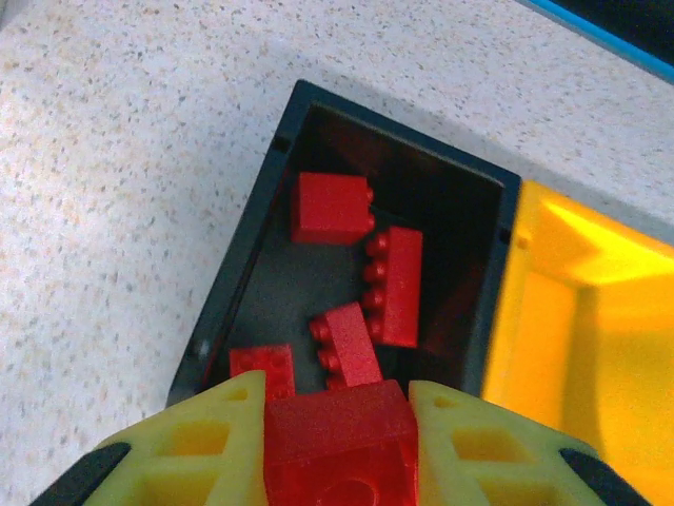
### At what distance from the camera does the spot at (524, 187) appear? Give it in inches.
Approx. 8.0in

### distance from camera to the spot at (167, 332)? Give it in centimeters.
Approx. 22.0cm

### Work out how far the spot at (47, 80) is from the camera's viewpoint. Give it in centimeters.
Approx. 23.2cm

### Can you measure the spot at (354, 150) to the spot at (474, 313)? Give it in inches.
Approx. 3.9in

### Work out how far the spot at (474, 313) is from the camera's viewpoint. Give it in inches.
Approx. 7.2in

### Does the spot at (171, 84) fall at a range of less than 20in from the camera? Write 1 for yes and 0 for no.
1

